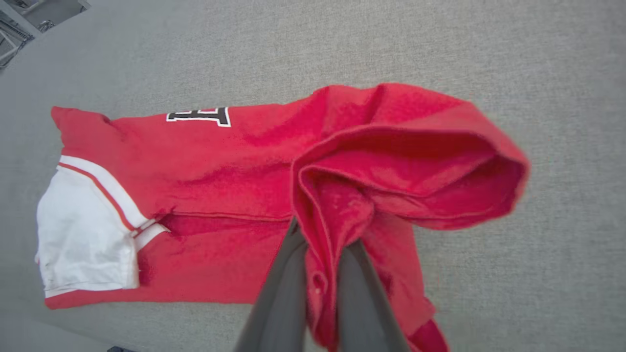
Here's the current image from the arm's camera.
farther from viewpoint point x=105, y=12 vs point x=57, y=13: Point x=57, y=13
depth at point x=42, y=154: 28.2 centimeters
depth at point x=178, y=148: 19.8 centimeters
